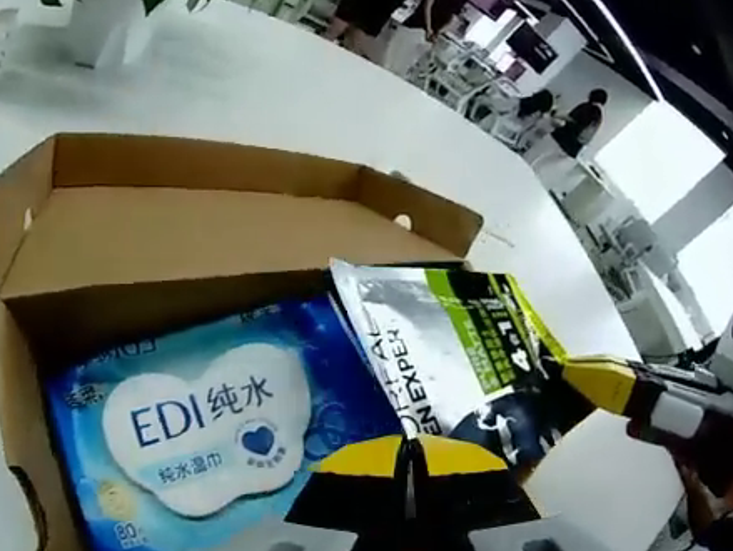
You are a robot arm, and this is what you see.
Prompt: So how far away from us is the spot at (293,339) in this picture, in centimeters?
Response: 18.2 centimeters

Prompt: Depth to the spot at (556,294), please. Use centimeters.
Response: 56.1 centimeters

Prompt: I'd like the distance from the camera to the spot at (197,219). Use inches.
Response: 7.8 inches

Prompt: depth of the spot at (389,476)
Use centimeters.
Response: 8.0 centimeters

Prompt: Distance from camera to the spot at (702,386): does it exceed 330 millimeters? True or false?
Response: False

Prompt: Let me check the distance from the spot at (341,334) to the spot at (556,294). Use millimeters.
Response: 511 millimeters

